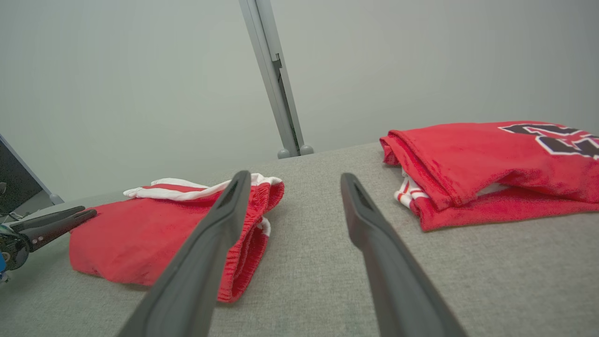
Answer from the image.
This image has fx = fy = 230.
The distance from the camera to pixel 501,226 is 183 mm.
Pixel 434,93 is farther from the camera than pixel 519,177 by 400 mm.
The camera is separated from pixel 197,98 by 633 mm.
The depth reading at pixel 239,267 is 181 mm.
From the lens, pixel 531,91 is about 556 mm away.
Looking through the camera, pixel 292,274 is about 188 mm away.
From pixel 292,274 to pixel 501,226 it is 177 mm.
